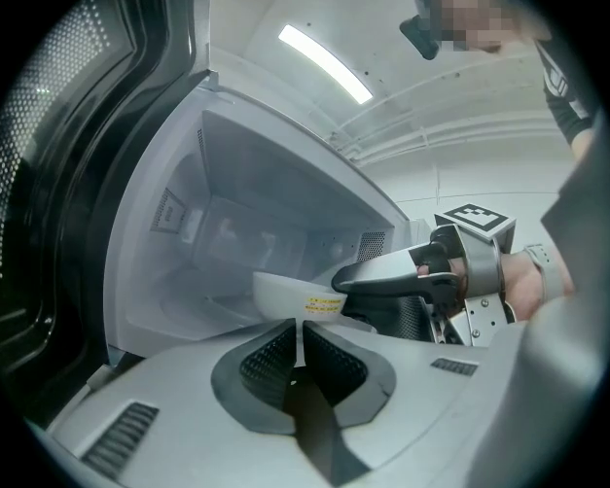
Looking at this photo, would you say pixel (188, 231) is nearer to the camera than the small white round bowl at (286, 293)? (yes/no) No
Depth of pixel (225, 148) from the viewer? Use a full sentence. The z-distance from the camera to pixel (225, 148) is 133 mm.
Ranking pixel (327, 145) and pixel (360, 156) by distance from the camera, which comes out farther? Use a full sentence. Measured from the camera, the farther of pixel (327, 145) and pixel (360, 156) is pixel (360, 156).
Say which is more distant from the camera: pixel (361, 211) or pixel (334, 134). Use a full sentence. Of pixel (361, 211) and pixel (334, 134), the one sitting further away is pixel (334, 134).
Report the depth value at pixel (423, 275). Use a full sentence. Pixel (423, 275) has a depth from the camera of 92 mm.
